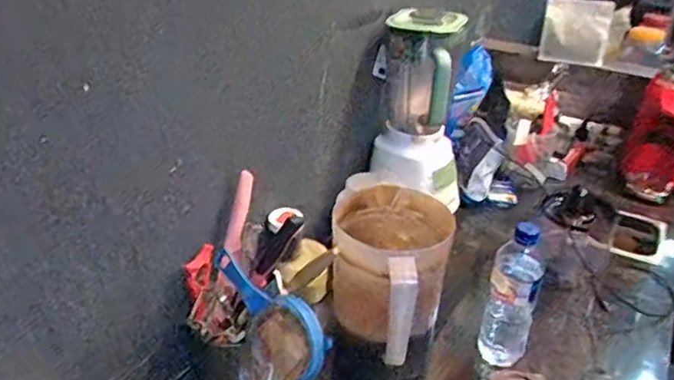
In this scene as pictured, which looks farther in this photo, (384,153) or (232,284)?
(384,153)

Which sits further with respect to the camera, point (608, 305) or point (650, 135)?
point (650, 135)

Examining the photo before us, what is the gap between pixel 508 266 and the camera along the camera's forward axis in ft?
2.85

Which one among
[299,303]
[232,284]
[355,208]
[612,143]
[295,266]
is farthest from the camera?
[612,143]

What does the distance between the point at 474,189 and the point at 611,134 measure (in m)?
0.48

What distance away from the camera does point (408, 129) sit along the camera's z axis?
45.57 inches

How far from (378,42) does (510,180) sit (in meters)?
0.46

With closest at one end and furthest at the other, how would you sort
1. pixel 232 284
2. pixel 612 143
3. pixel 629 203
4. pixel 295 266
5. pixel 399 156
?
pixel 232 284 < pixel 295 266 < pixel 399 156 < pixel 629 203 < pixel 612 143

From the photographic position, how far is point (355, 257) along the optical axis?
0.74m

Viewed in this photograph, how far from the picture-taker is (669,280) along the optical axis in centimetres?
109.8

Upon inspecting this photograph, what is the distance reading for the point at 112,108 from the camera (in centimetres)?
66.1

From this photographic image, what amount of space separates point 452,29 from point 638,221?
0.61m

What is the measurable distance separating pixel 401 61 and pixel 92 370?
687 millimetres

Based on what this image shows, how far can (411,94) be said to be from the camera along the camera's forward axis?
109.3 cm

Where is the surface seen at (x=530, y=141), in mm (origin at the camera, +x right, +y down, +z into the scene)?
(422, -105, 1319)

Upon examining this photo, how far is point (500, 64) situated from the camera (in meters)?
1.56

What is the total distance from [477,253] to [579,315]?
0.26 metres

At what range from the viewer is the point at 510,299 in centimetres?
83.8

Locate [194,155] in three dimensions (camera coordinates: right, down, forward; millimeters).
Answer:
(-179, -43, 758)

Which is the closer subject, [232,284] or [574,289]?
[232,284]

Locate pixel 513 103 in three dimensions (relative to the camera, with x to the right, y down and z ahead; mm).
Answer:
(390, -191, 1334)

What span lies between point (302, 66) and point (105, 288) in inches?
19.13

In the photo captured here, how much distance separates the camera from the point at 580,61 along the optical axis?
1.48 metres
